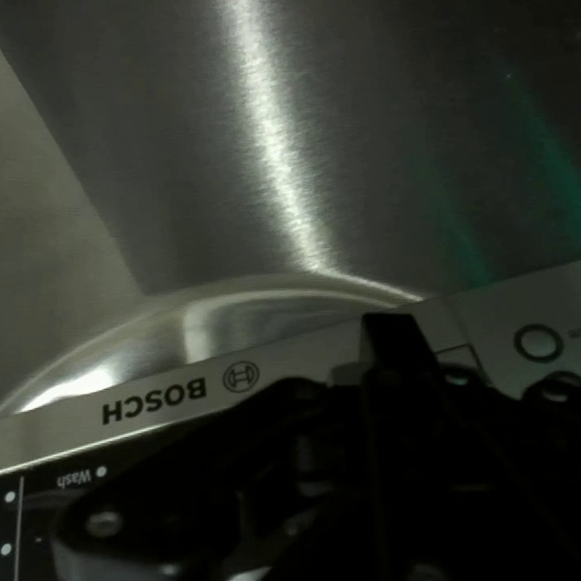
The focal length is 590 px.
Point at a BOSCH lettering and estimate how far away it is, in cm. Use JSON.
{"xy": [125, 408], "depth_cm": 18.6}
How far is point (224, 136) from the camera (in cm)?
31.7
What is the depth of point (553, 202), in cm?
23.0
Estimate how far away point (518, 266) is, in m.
0.21
